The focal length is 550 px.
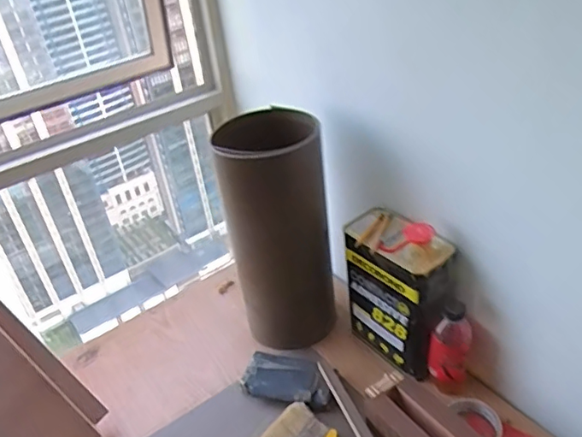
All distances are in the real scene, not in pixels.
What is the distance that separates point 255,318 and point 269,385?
13.8 centimetres

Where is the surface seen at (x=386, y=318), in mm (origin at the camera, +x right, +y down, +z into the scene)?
(153, 160, 876)

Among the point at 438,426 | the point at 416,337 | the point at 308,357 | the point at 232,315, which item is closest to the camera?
the point at 438,426

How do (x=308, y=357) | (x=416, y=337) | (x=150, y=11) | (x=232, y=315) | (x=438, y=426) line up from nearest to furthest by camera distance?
(x=438, y=426) < (x=416, y=337) < (x=308, y=357) < (x=232, y=315) < (x=150, y=11)

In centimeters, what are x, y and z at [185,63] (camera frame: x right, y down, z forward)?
(-26.8, -39.1, 138.2)

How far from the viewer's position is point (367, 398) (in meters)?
0.79

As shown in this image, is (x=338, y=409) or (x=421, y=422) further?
(x=338, y=409)

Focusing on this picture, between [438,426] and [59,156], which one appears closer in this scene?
[438,426]

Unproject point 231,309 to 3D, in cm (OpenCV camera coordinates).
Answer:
(-12.0, 18.3, 110.2)

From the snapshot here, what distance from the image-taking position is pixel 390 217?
0.88 metres

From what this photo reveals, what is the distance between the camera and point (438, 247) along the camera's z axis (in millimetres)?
798

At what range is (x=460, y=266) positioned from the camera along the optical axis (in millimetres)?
823

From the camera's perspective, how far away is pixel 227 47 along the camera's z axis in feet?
3.81

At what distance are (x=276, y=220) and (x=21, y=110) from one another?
66.7cm

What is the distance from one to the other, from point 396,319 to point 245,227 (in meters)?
0.28

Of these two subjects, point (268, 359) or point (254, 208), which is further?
point (268, 359)

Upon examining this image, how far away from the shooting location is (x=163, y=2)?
1247mm

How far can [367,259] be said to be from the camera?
84.6 cm

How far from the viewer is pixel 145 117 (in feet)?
3.79

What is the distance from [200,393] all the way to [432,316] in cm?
42.0

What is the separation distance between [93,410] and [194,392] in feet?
0.55

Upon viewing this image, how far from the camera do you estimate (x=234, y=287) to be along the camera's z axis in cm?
114.0

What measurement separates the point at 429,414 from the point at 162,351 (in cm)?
52.3
